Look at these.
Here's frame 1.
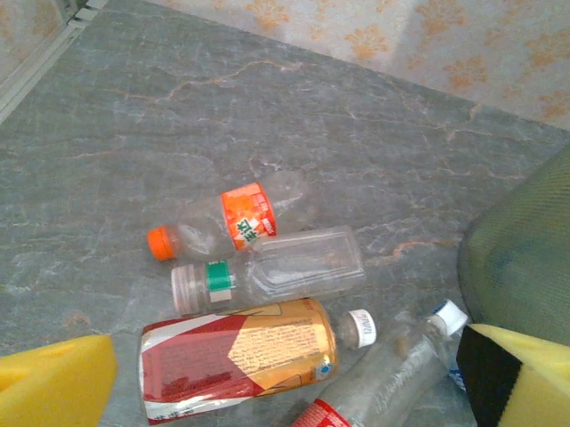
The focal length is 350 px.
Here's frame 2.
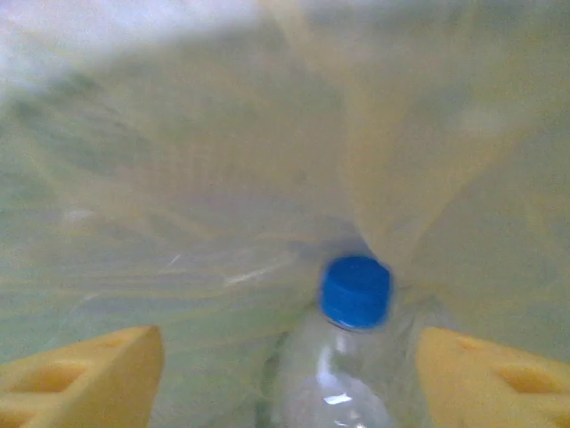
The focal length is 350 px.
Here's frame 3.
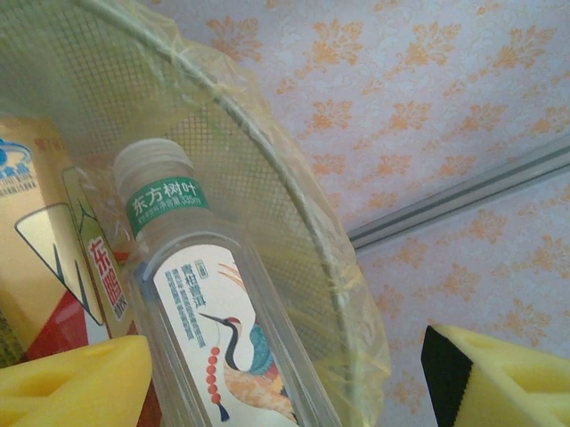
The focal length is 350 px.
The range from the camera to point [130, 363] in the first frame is 28.9 centimeters.
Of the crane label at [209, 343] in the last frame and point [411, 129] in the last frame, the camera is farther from point [411, 129] in the last frame.
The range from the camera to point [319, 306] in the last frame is 17.9 centimeters.
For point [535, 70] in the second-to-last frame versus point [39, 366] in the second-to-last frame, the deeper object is point [535, 70] in the second-to-last frame.
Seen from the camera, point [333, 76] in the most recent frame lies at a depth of 36.5 centimeters.
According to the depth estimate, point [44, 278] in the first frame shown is 30.9 centimeters from the camera.
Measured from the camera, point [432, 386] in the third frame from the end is 29.6 centimeters away.
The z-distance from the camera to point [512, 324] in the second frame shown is 25.4 centimeters.
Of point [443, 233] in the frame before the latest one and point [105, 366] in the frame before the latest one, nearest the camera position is point [105, 366] in the frame before the latest one.
